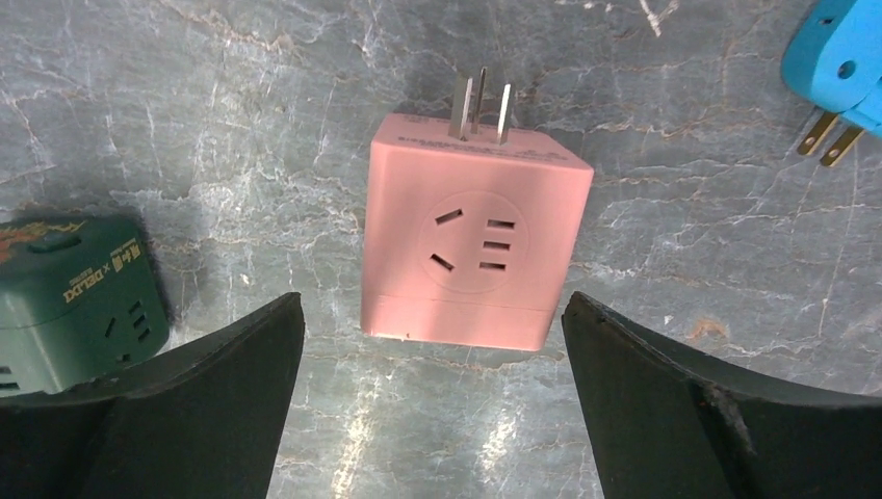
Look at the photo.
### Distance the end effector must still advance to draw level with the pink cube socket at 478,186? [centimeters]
0.6 cm

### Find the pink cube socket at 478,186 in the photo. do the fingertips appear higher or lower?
lower

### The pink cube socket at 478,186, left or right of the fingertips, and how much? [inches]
right by 0.5 in

